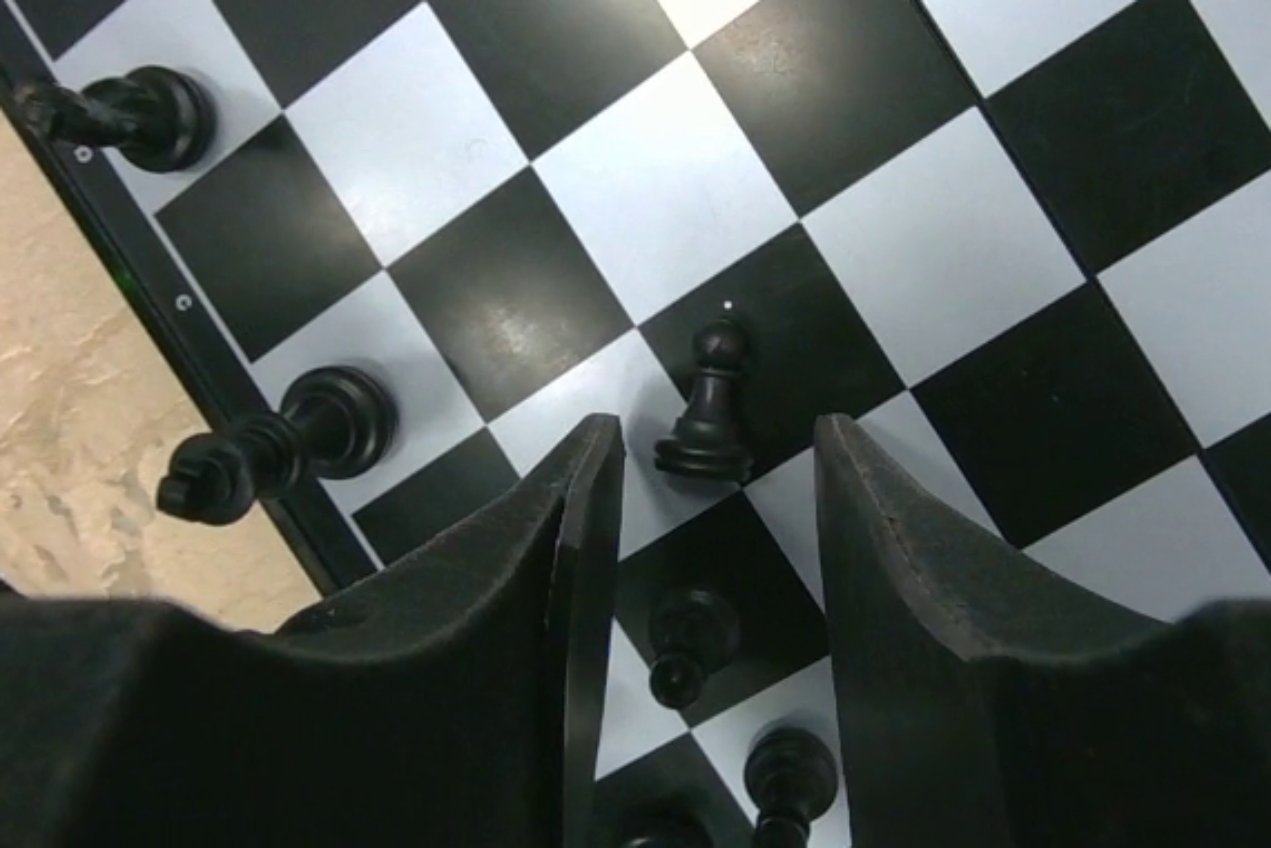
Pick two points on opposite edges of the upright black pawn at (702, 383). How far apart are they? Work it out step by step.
Actual size ≈ 2.3 cm
Edge pixels: (702, 331), (702, 476)
Size in pixels = 476 - 331 = 145 px
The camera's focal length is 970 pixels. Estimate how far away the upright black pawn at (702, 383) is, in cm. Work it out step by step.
Distance from the camera = focal length × actual size / size in pixels = 970 × 2.3 / 145 = 15.4 cm
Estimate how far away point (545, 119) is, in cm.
15.6
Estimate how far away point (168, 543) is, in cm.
19.6
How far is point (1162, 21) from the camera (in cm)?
14.0
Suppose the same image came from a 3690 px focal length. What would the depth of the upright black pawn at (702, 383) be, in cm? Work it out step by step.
Distance from the camera = focal length × actual size / size in pixels = 3690 × 2.3 / 145 = 58.5 cm
